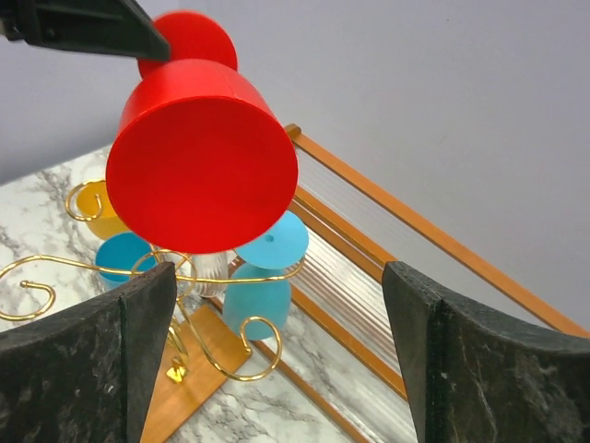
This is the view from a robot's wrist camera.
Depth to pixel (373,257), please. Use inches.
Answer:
16.6 inches from the camera.
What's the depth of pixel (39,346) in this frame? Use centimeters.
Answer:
Depth: 6.9 centimeters.
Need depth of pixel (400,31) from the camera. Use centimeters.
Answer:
Roughly 51.6 centimeters from the viewpoint.
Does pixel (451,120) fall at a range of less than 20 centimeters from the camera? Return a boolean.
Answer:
False
